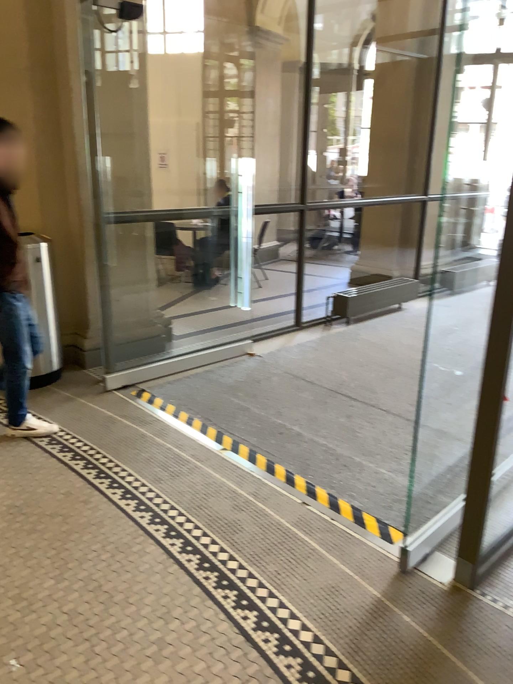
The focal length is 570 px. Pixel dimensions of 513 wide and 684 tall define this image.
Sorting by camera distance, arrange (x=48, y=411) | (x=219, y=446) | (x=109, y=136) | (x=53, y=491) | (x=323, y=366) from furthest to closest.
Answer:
(x=323, y=366), (x=109, y=136), (x=48, y=411), (x=219, y=446), (x=53, y=491)

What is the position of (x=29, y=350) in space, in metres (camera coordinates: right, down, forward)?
(-1.26, 0.06, 3.15)

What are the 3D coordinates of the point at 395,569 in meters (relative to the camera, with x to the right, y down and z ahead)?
(0.54, 0.90, 2.23)

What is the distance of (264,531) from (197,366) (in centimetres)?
216

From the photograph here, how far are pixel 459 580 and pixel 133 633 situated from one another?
1202 mm

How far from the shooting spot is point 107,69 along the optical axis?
3938 mm

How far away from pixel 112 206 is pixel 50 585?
282 cm

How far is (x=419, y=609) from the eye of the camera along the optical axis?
2.05m

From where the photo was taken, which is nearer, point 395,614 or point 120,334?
point 395,614

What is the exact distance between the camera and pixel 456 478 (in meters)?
2.86

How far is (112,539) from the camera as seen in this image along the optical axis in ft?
7.83

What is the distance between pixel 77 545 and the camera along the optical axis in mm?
2348

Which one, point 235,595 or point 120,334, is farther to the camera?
point 120,334

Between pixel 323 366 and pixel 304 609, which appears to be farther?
pixel 323 366

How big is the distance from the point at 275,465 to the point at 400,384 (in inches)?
58.7

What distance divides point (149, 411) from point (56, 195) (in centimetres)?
178

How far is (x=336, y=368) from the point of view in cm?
439

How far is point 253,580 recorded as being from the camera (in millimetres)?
2168

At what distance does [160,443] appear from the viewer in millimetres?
3209

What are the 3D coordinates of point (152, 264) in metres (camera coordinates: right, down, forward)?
(-0.90, -0.64, 4.86)

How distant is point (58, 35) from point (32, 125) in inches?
24.8

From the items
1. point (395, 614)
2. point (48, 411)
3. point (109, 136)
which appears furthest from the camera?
point (109, 136)

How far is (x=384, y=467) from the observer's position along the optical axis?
9.82 feet
